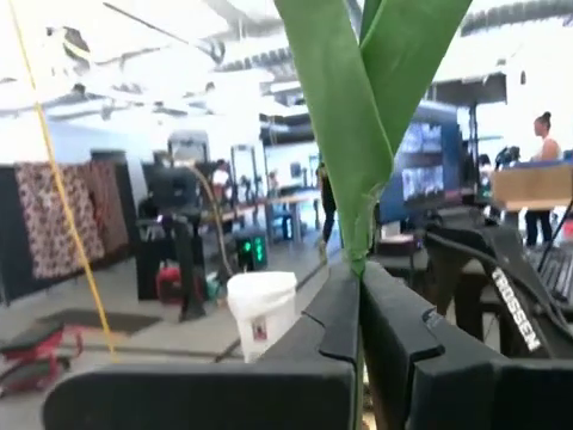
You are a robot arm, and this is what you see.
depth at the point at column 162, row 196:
4341mm
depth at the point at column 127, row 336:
3474mm
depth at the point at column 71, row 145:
5415mm
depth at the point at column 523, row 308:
368mm
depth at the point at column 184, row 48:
4647mm
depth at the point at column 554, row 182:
2120mm
